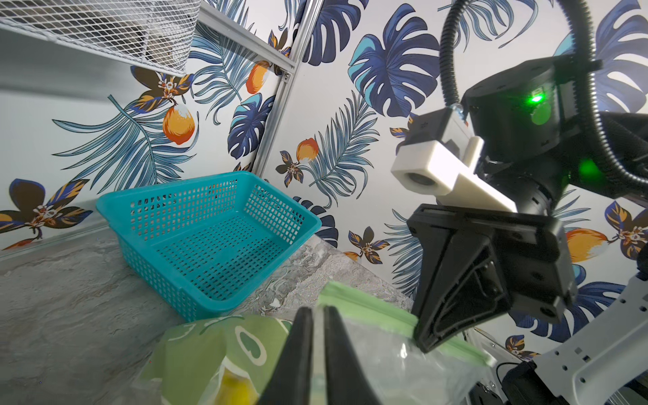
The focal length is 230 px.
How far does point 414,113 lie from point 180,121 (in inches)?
22.74

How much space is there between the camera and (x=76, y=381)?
0.24 meters

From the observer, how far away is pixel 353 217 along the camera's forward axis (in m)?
0.74

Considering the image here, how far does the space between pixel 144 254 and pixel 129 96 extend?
264mm

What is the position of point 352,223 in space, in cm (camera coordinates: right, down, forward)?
(11.0, 9.8, 74.6)

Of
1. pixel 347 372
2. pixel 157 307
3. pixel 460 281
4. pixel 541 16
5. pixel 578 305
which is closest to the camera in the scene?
pixel 347 372

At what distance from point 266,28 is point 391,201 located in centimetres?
56.4

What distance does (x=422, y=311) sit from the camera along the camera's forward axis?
0.17 meters

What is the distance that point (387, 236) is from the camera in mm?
709

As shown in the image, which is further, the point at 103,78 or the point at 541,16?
the point at 541,16

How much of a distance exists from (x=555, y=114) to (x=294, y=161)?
666 millimetres

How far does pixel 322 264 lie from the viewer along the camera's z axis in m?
0.61

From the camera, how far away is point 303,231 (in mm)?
578

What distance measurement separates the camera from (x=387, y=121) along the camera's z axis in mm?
651

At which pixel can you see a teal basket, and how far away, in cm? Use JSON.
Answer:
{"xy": [210, 224], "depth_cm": 54.3}

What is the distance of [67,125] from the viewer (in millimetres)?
328

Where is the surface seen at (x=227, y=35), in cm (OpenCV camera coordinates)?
(-18.9, -30.0, 46.6)

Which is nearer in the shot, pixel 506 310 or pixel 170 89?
pixel 506 310
